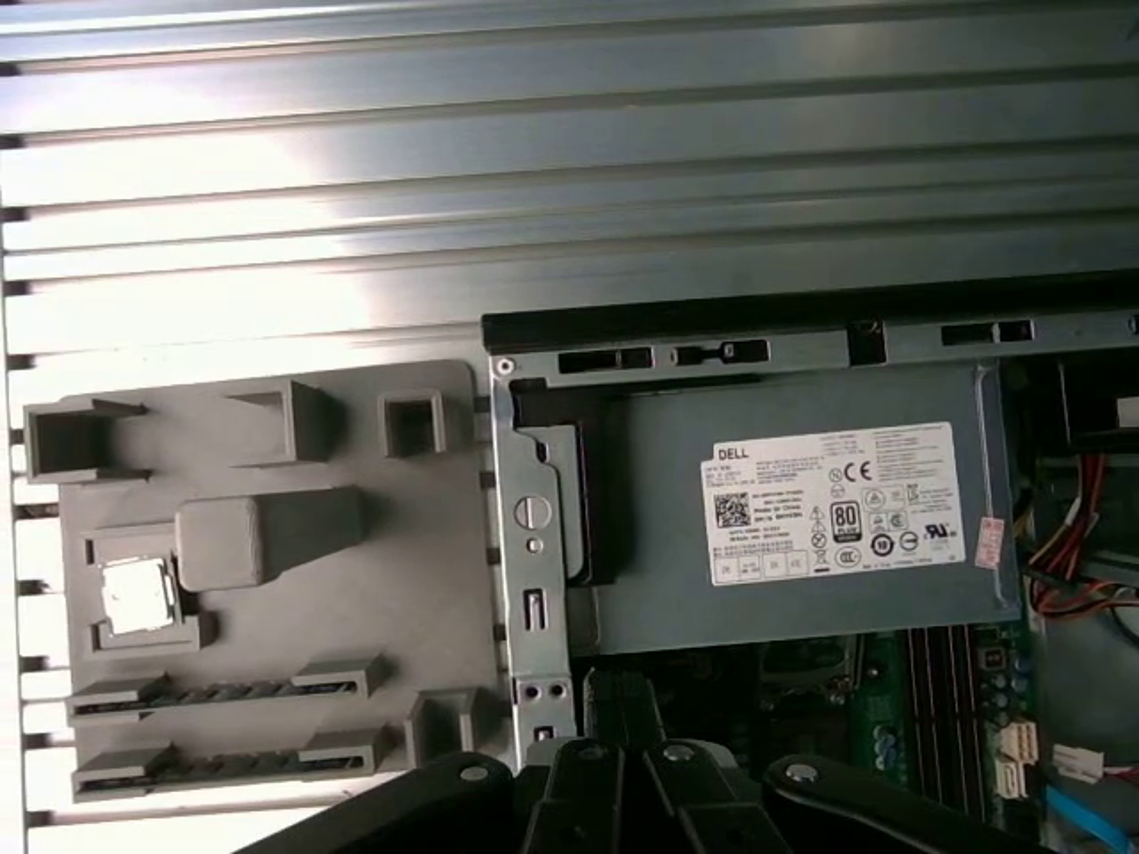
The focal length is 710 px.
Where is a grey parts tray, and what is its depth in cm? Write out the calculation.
Position in the image: (271, 632)
Edge pixels: (67, 600), (487, 557)
Size in pixels = sqrt((487 - 67)^2 + (600 - 557)^2) = 422 px
True size: about 21.7 cm
Depth = focal length * true size / size in pixels = 710 * 21.7 / 422 = 36.5 cm
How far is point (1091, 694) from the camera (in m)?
0.36
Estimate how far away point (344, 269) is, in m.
0.38
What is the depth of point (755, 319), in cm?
20.3
